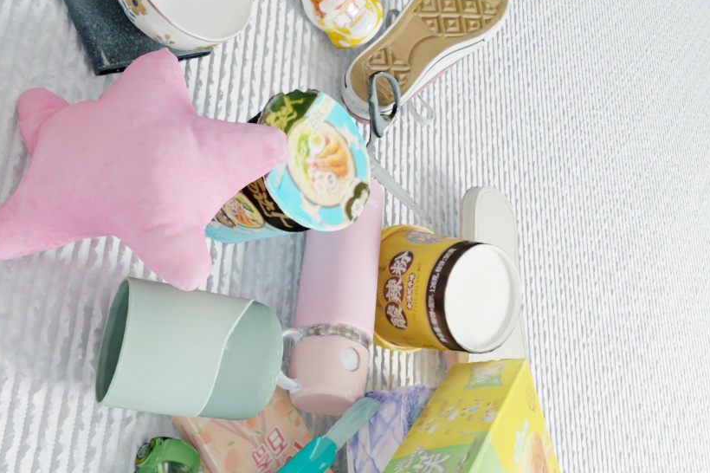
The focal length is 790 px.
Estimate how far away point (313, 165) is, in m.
0.556
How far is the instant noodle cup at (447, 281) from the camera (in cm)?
70.8
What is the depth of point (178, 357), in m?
0.500
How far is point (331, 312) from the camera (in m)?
0.621
